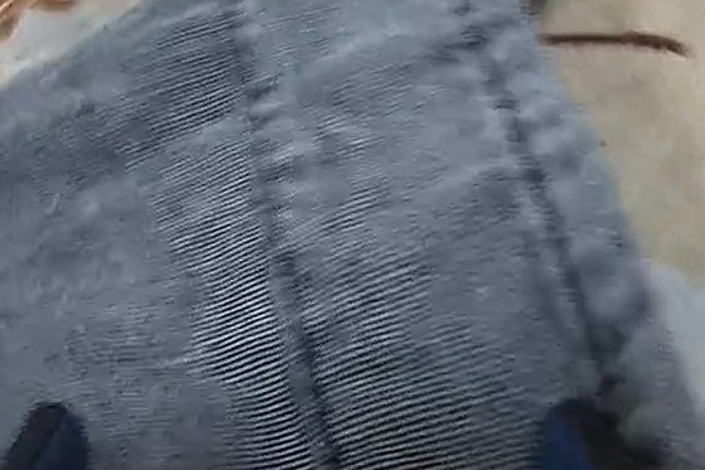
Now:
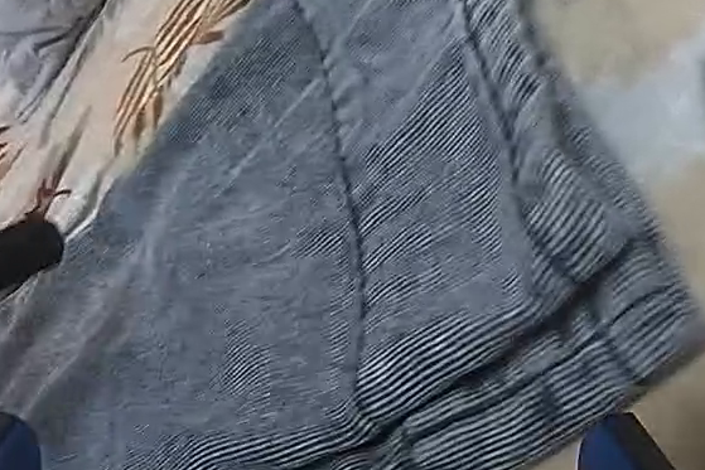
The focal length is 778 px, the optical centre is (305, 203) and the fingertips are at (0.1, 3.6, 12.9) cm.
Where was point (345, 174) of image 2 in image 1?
[291, 282]
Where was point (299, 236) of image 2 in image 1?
[210, 347]
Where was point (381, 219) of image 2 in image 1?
[355, 371]
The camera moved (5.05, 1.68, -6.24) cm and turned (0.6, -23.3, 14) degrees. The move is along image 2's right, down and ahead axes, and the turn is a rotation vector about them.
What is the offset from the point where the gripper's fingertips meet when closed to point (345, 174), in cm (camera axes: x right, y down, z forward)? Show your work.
In image 1: (291, 282)
Lens distortion: small
With the camera's turn undone = (291, 282) rotated by (-0.6, 23.3, -14) degrees = (644, 257)
Disparity in x = 644 - 345 = 299 px
Pixels from centre = 644 - 305 = 339 px
Depth = (focal length * move right - pixels from centre * move ahead) / disparity = (778 * 5.05 - 339 * (-6.24)) / 299 = (3928.9 - (-2115.36)) / 299 = 6044.26 / 299 = 20.2 cm
Right of the camera = (x - centre x) * depth / focal length = (345 - 305) * 20.2 / 778 = 1.0 cm
Down from the camera = (y - centre y) * depth / focal length = (174 - 203) * 20.2 / 778 = -0.8 cm
From the fingertips = (right, down, depth) - fingertips = (1.0, -0.8, 20.2) - (0.1, 3.6, 12.9) = (0.9, -4.4, 7.3) cm
If I closed now, would that point be between the fingertips? no
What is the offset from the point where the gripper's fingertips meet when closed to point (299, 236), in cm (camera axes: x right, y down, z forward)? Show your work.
In image 1: (210, 347)
Lens distortion: small
With the camera's turn undone = (210, 347) rotated by (-0.6, 23.3, -14) degrees = (572, 341)
Disparity in x = 572 - 299 = 273 px
Pixels from centre = 572 - 305 = 267 px
Depth = (focal length * move right - pixels from centre * move ahead) / disparity = (778 * 5.05 - 267 * (-6.24)) / 273 = (3928.9 - (-1666.08)) / 273 = 5594.98 / 273 = 20.5 cm
Right of the camera = (x - centre x) * depth / focal length = (299 - 305) * 20.5 / 778 = -0.2 cm
Down from the camera = (y - centre y) * depth / focal length = (236 - 203) * 20.5 / 778 = 0.9 cm
From the fingertips = (right, down, depth) - fingertips = (-0.2, 0.9, 20.5) - (0.1, 3.6, 12.9) = (-0.3, -2.7, 7.6) cm
If I closed now, would that point be between the fingertips? no
